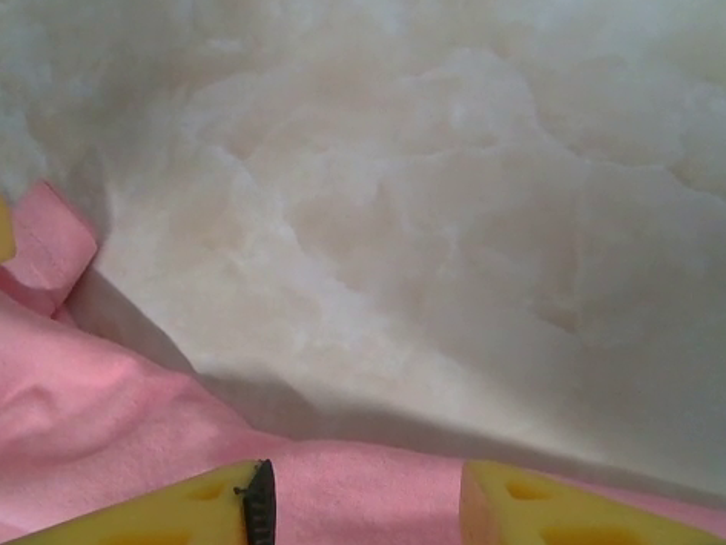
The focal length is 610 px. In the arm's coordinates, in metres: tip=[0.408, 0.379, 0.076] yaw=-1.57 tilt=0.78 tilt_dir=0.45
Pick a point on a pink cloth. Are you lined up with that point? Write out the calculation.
Pink cloth: at (19, 424)
Where the gripper would land if it went straight down: (452, 464)
Gap right in the image ≈ -0.135 m
Gap up in the image ≈ 0.008 m
Image right, in the arm's axes = (cos(yaw), sin(yaw)) = (cos(-1.57), sin(-1.57)) = (0.001, -1.000)
Image up, in the arm's axes = (-sin(yaw), cos(yaw)) = (1.000, 0.001)
Move = gap right · image right + gap up · image up = -0.135 · (0.001, -1.000) + 0.008 · (1.000, 0.001) = (0.008, 0.135) m
New position = tip + move = (0.408, 0.379) + (0.008, 0.135) = (0.416, 0.514) m
Distance to move = √(0.008² + 0.135²) = 0.135 m
Lined up (within 0.02 m)? 0.135 ≥ 0.02, so no
